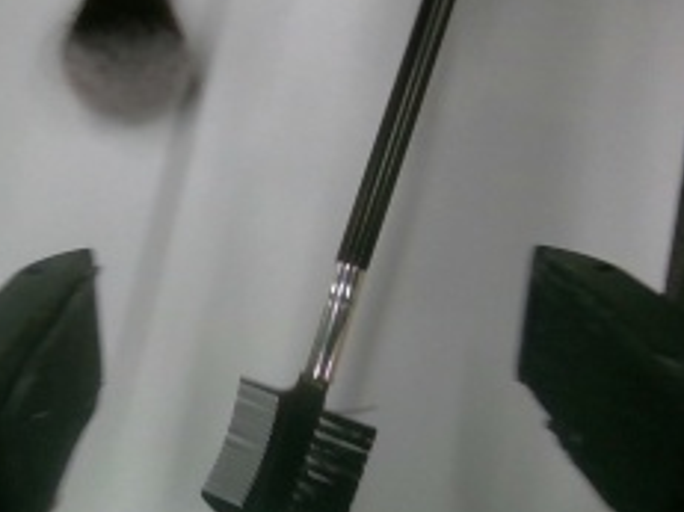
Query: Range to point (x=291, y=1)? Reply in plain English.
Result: It's about 19.6 centimetres away.
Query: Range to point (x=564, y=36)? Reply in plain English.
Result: It's about 21.2 centimetres away.
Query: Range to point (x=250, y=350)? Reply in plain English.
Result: It's about 17.5 centimetres away.
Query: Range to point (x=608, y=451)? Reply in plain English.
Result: It's about 8.4 centimetres away.
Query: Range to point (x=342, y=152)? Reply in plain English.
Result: It's about 19.0 centimetres away.
